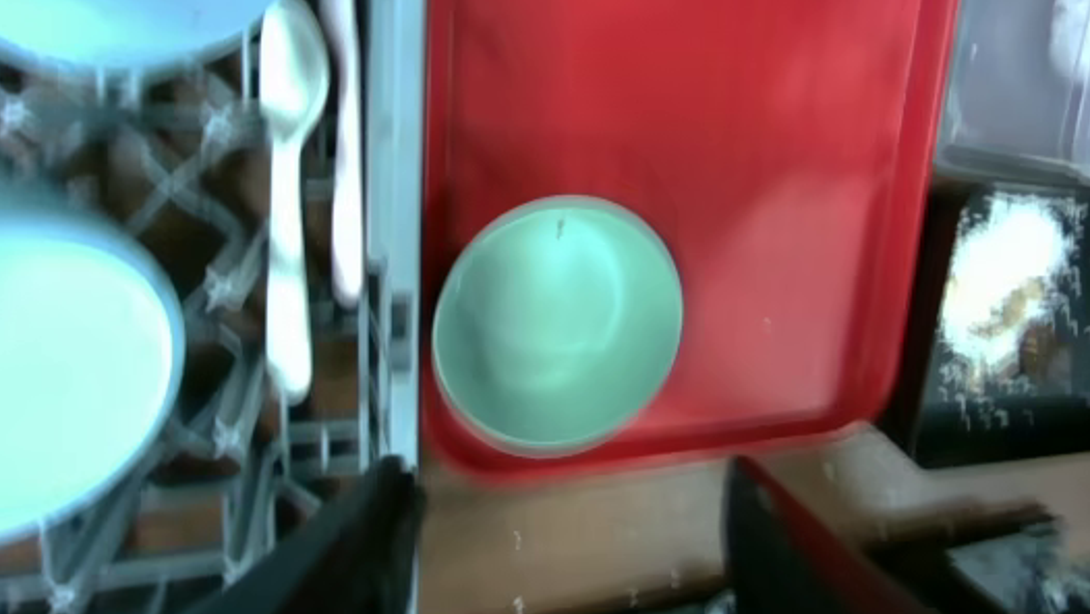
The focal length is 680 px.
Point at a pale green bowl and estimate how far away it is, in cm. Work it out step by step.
Position in the image: (560, 301)
Endpoints: (465, 417), (651, 231)
Size in pixels = sqrt((651 - 465)^2 + (417 - 231)^2) = 263 px
Physical size: about 12.9 cm
Distance = focal length * physical size / size in pixels = 680 * 12.9 / 263 = 33.4 cm
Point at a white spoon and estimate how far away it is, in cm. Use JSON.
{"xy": [293, 52], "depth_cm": 26.1}
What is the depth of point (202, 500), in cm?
30.4
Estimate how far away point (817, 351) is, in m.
0.414
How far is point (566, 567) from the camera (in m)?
0.388
